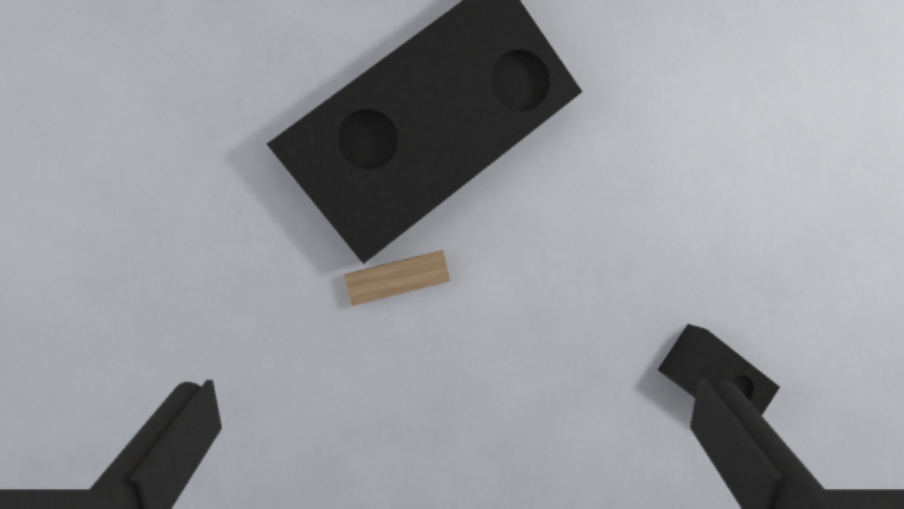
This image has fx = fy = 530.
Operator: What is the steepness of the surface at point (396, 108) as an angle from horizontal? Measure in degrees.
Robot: 0
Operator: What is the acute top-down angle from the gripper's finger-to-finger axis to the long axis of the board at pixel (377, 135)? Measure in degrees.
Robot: 38
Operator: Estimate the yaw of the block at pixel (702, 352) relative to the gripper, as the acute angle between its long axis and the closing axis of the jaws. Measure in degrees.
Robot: 36
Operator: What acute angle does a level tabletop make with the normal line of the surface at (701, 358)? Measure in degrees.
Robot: 90
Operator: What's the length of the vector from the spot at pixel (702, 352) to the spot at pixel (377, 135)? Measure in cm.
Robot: 26.1
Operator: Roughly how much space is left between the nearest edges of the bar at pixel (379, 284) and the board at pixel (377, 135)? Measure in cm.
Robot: 0.4
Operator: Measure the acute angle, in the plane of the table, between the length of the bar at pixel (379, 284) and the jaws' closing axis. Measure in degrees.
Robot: 13
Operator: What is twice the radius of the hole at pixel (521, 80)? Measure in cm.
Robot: 3.8
